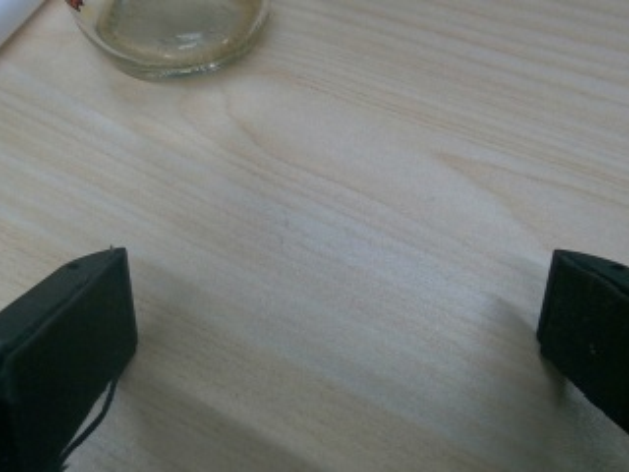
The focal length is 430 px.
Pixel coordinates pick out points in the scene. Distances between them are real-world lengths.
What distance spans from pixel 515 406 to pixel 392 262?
0.041 meters

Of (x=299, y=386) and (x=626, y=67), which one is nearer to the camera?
(x=299, y=386)

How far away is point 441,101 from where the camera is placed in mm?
132

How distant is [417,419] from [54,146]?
12.0 centimetres

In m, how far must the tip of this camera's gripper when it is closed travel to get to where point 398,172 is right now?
0.033

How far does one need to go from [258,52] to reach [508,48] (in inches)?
3.27

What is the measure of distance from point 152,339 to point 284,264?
0.116ft

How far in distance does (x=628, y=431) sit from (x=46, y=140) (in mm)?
151

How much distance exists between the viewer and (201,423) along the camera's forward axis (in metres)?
0.089

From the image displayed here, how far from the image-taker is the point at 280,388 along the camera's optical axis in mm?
92

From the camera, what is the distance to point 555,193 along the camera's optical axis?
0.388 ft

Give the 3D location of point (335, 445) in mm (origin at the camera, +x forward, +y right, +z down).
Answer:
(88, 4, 43)

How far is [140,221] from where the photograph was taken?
0.110m

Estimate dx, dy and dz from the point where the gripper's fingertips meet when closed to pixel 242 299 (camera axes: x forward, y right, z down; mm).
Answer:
(-11, -21, 7)

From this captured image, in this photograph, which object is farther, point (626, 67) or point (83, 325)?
point (626, 67)

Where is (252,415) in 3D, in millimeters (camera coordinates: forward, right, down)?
(90, -13, 38)

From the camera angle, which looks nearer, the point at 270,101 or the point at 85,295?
the point at 85,295

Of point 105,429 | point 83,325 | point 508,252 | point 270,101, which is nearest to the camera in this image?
point 83,325

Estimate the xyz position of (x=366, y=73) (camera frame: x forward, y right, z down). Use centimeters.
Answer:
(13.7, 1.6, -5.2)

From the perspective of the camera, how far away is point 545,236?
0.112 meters

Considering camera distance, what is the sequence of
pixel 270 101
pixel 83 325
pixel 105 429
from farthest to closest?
pixel 270 101
pixel 105 429
pixel 83 325

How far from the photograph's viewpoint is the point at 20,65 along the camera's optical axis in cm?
13.4

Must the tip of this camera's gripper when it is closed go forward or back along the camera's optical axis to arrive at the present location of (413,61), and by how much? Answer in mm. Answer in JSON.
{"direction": "forward", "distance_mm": 27}

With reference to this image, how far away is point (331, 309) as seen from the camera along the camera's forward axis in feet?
0.331

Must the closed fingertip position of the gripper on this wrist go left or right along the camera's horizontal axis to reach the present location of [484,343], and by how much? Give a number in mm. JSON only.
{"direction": "right", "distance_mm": 35}

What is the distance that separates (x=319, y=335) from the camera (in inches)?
3.86

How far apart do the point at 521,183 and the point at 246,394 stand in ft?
0.298
